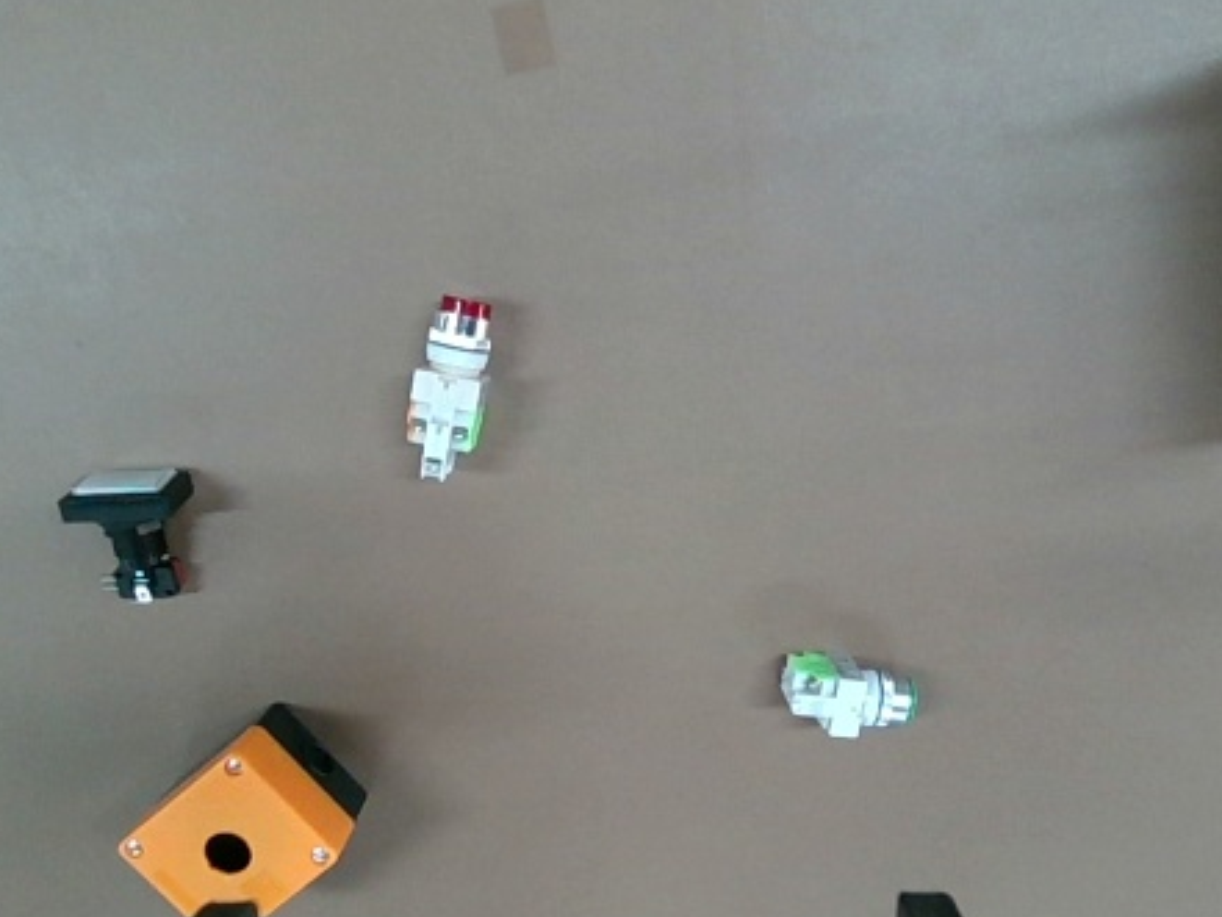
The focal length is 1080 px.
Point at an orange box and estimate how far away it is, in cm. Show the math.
Location: (261, 821)
Endpoints: (198, 774), (304, 887)
Span in pixels = √((304 - 198)² + (887 - 774)²) = 155 px
Actual span ≈ 7.1 cm
Distance = focal length × actual span / span in pixels = 1080 × 7.1 / 155 = 49.5 cm
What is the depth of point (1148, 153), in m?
0.501
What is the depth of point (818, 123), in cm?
49.3
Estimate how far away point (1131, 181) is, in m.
0.504
